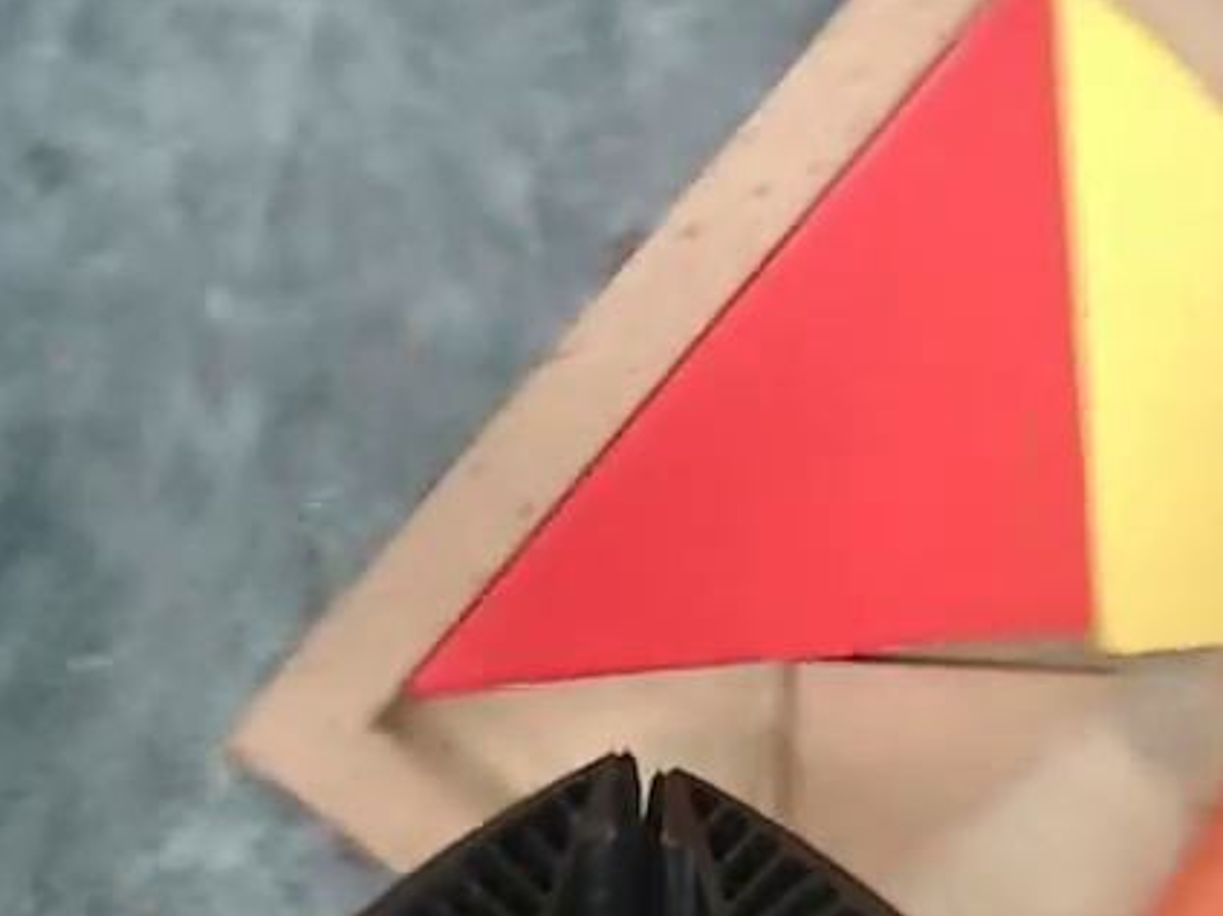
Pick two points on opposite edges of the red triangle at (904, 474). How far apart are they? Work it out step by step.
Physical size ≈ 5.0 cm
Opposite edges: (721, 319), (1085, 628)
Size in pixels = √((1085 − 721)² + (628 − 319)²) = 477 px
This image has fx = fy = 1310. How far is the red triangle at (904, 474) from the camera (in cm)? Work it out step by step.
Depth = focal length × physical size ÷ size in pixels = 1310 × 5.0 ÷ 477 = 13.7 cm
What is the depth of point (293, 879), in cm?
14.0
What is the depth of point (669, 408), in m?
0.134
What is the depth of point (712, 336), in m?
0.134
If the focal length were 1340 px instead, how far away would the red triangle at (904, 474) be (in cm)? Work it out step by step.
Depth = focal length × physical size ÷ size in pixels = 1340 × 5.0 ÷ 477 = 14.0 cm
